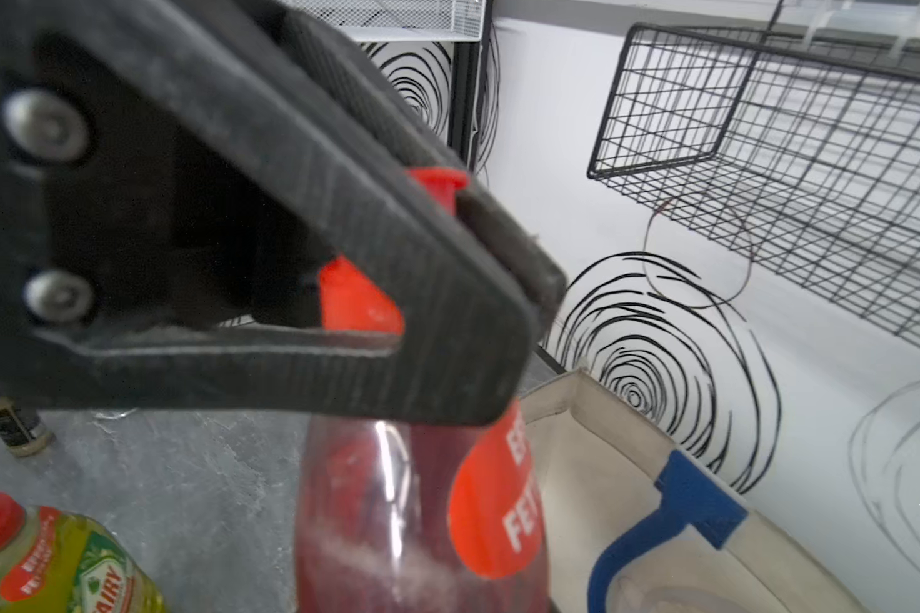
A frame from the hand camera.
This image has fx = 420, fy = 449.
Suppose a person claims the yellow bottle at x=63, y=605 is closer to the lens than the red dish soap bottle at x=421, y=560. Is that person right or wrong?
Wrong.

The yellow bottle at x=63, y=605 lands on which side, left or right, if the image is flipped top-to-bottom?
Left.

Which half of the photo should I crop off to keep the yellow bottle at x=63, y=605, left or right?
Right.

